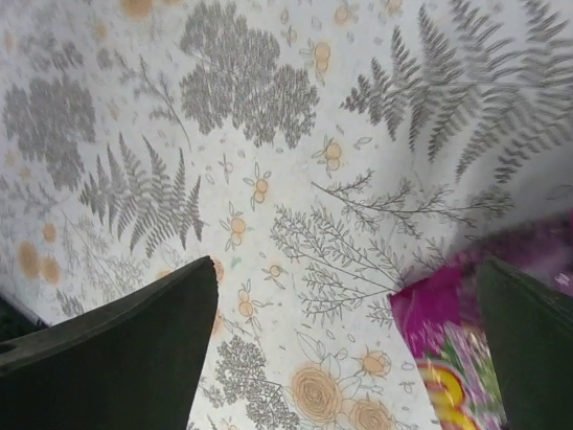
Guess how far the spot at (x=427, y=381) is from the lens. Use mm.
Looks like 189 mm.
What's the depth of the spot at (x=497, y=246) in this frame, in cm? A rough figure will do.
That's 19 cm.
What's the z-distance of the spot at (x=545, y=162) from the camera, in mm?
It's about 205 mm away.
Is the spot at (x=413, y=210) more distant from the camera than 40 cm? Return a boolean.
false
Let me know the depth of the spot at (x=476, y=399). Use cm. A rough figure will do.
Approximately 17 cm.
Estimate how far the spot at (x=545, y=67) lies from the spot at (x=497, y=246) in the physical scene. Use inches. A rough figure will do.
Best guess: 4 in.
